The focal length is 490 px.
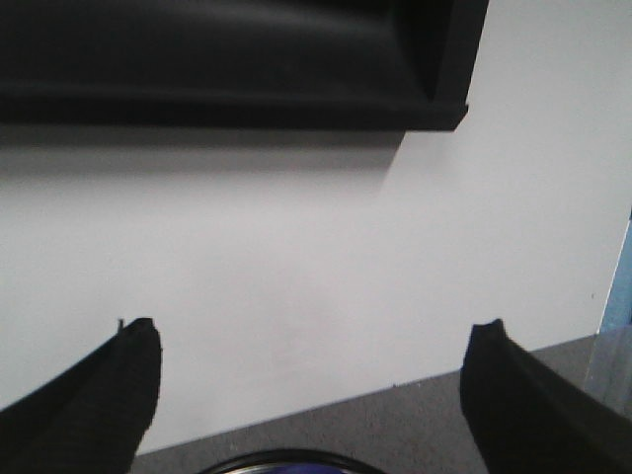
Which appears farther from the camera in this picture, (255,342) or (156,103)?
(255,342)

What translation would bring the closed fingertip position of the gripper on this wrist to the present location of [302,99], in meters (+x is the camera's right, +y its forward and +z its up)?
(-0.009, 0.225, 0.116)

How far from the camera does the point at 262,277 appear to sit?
0.45 meters

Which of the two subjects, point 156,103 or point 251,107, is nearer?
point 156,103

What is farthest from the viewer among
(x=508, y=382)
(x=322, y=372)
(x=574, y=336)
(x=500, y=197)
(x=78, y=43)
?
(x=574, y=336)

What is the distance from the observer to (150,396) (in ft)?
0.35

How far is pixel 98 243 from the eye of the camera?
1.231 feet

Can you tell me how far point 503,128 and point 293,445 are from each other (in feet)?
1.26

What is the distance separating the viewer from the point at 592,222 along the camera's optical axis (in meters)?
0.63

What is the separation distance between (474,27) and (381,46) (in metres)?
0.07

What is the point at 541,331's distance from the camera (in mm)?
653

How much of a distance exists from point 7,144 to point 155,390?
0.30 metres

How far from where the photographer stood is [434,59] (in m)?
0.38

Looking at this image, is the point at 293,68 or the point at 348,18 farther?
the point at 348,18

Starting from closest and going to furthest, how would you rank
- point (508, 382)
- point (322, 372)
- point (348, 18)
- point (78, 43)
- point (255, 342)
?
1. point (508, 382)
2. point (78, 43)
3. point (348, 18)
4. point (255, 342)
5. point (322, 372)

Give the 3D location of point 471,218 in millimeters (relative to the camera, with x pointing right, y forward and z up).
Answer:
(170, 536, -1)

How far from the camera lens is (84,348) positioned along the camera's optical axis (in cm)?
39.4

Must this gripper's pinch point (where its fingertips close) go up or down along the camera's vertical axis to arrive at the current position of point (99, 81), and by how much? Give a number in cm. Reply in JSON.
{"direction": "up", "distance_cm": 11.4}

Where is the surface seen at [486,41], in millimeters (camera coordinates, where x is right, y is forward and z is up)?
(164, 473, 169)

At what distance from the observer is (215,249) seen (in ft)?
1.37

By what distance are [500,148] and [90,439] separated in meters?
0.51

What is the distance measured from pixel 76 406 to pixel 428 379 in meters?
0.56

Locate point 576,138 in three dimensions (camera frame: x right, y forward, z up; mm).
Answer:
(301, 569, 91)

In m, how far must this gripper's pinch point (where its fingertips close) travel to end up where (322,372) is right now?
0.41

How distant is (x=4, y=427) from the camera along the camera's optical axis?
69 millimetres

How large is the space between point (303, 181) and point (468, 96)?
0.19 meters

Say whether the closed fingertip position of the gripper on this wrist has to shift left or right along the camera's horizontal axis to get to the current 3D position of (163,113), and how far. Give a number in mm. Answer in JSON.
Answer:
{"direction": "left", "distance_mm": 96}
